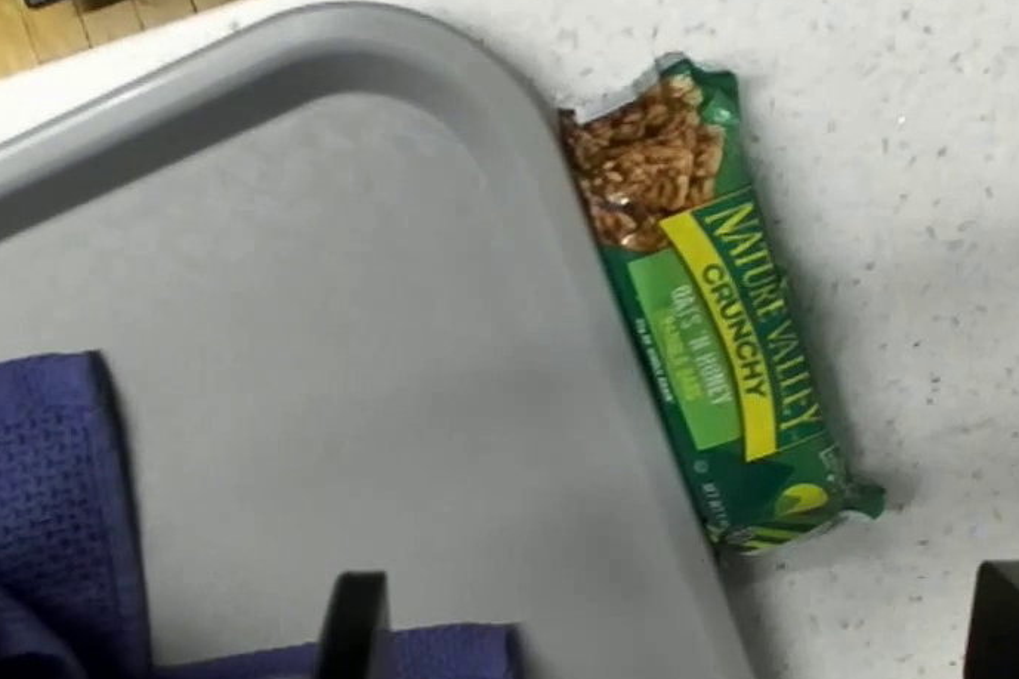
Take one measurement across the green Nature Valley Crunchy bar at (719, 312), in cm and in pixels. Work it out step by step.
True size ~ 12.6 cm
Endpoints: (638, 85), (799, 536)
Size in pixels = sqrt((799 - 638)**2 + (536 - 85)**2) = 479 px
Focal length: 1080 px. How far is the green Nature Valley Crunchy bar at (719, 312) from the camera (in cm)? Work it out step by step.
Depth = focal length * true size / size in pixels = 1080 * 12.6 / 479 = 28.4 cm
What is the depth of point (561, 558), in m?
0.32
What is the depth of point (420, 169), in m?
0.28
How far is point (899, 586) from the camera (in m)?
0.32
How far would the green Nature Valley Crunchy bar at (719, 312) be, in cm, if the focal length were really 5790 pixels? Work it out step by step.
Depth = focal length * true size / size in pixels = 5790 * 12.6 / 479 = 152.3 cm
